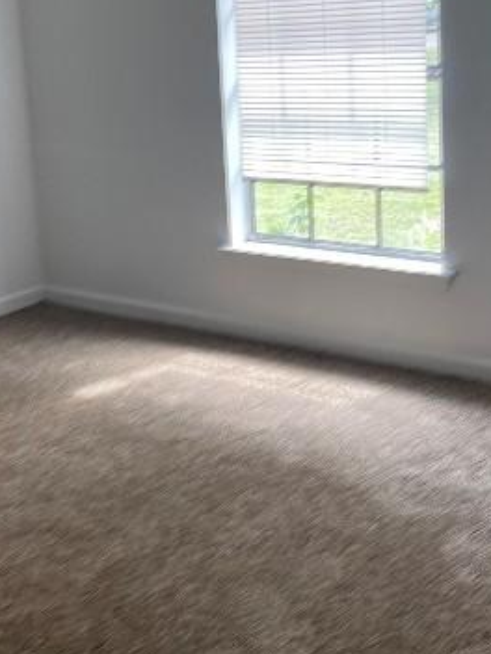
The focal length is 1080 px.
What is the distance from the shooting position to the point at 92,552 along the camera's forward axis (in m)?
2.62

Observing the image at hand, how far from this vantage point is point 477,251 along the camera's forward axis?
3.44 metres

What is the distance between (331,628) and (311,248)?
1.82 metres

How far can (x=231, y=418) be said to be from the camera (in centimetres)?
334

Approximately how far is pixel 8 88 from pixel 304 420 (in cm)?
205

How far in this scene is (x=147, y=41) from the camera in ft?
13.1

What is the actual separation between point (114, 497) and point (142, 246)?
1.61 meters

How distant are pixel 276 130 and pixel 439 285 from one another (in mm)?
805

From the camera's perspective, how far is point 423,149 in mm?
3448

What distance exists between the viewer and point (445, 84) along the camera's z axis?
10.9 feet

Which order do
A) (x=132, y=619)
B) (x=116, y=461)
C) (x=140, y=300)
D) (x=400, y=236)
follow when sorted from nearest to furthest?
(x=132, y=619) < (x=116, y=461) < (x=400, y=236) < (x=140, y=300)

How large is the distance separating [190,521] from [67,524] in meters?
0.31

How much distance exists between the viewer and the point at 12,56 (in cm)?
440

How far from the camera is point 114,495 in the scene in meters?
2.89

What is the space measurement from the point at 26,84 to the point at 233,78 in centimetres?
108

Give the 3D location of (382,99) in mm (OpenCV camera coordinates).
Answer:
(446, -742, 3483)

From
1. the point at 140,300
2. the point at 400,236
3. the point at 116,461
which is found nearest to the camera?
the point at 116,461

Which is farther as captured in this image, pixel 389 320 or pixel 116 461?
pixel 389 320

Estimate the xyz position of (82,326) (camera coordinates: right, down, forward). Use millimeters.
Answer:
(-650, -7, 4348)

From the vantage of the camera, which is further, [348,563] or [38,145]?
[38,145]

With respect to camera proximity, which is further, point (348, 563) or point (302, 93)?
point (302, 93)

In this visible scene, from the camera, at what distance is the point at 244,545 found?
8.58 feet

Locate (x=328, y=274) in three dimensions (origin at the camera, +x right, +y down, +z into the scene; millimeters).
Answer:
(287, -187, 3782)
